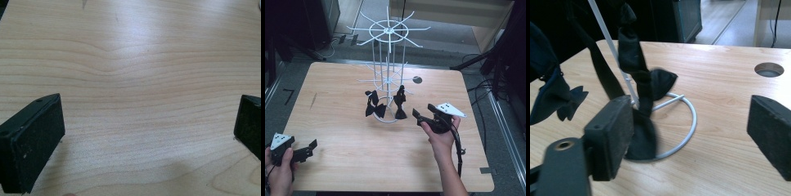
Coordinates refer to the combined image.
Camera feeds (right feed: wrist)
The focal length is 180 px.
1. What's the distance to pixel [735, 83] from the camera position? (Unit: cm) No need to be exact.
Somewhere near 30cm.
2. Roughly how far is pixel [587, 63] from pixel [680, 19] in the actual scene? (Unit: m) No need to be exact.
~1.21m
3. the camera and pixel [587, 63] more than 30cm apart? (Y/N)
Y
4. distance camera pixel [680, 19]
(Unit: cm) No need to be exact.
Maybe 150cm.
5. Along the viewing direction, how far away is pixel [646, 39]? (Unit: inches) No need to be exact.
Roughly 57in.
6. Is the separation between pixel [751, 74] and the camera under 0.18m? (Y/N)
N
